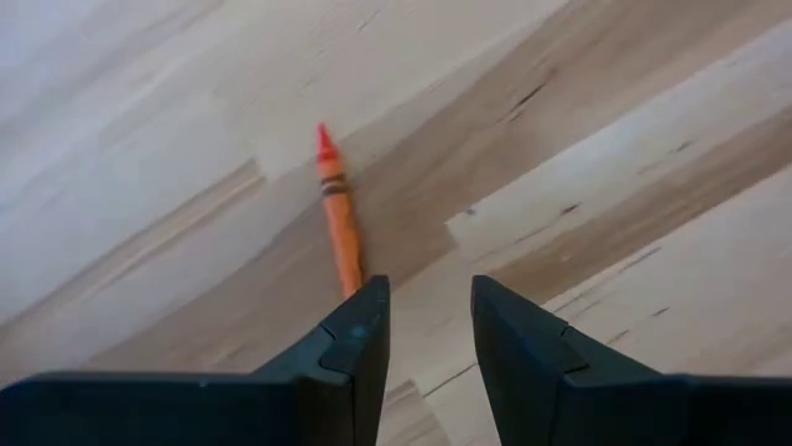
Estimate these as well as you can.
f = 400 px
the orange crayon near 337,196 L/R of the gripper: left
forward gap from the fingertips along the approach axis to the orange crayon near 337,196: 4.1 centimeters
